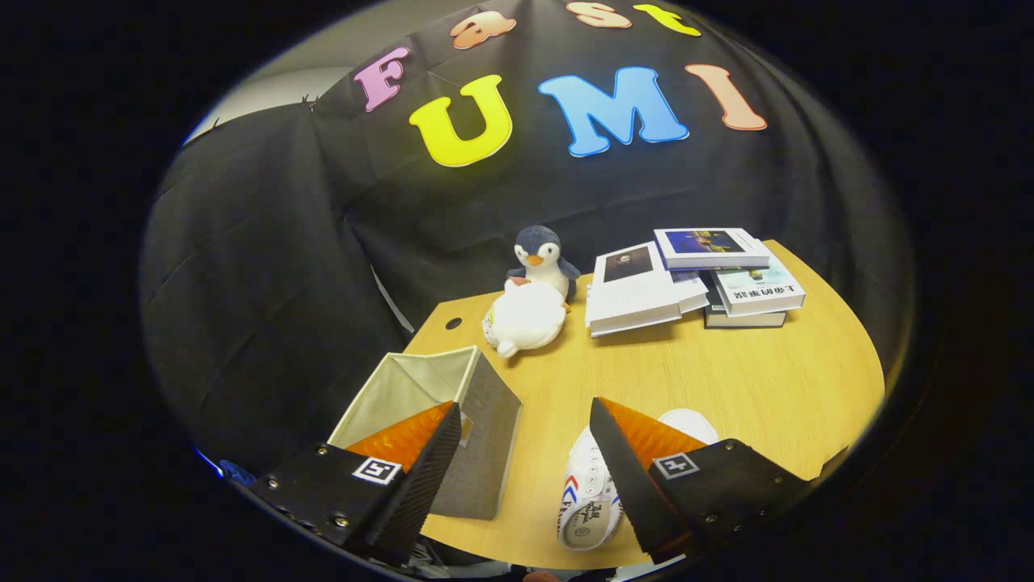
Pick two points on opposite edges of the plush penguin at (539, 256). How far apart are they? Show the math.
True size ≈ 16.1 cm
Endpoints: (515, 247), (580, 273)
Size in the image = √((580 − 515)² + (273 − 247)²) = 70 px
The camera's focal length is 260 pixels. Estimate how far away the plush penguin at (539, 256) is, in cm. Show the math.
Distance = focal length × true size ÷ size in the image = 260 × 16.1 ÷ 70 = 59.8 cm
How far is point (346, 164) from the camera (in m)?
0.712
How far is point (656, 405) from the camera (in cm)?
32.9
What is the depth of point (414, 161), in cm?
69.6
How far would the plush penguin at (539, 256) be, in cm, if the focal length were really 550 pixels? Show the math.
Distance = focal length × true size ÷ size in the image = 550 × 16.1 ÷ 70 = 126.5 cm
